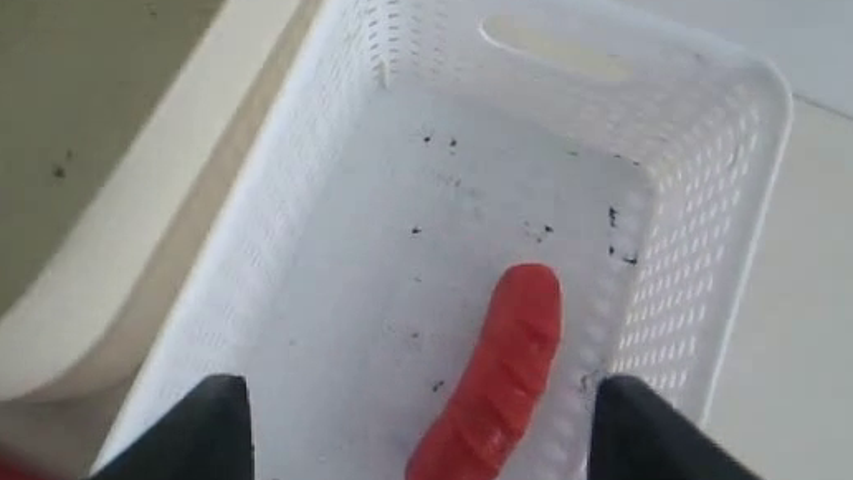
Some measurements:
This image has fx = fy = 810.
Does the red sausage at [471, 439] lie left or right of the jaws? Right.
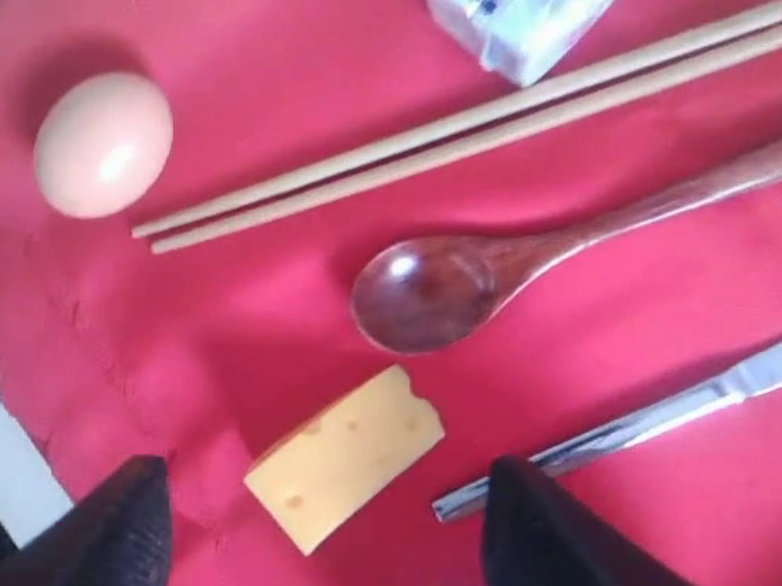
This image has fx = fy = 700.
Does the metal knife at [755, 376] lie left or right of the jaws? Right.
